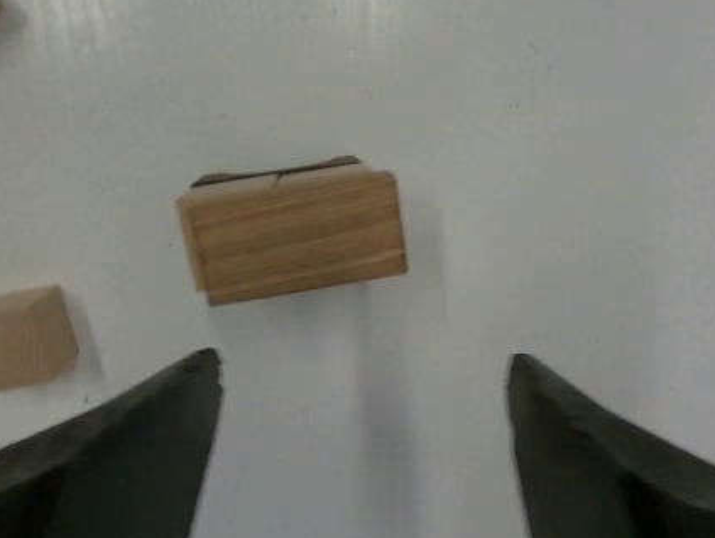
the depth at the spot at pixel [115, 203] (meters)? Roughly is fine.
about 0.26 meters
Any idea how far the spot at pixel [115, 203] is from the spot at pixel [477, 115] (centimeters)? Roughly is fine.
about 14 centimeters
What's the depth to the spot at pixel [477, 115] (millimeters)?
about 260 millimeters
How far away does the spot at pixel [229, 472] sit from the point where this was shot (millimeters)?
about 289 millimeters
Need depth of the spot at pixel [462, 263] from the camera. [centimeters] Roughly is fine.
about 27 centimeters
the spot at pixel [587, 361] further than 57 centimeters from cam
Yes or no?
no
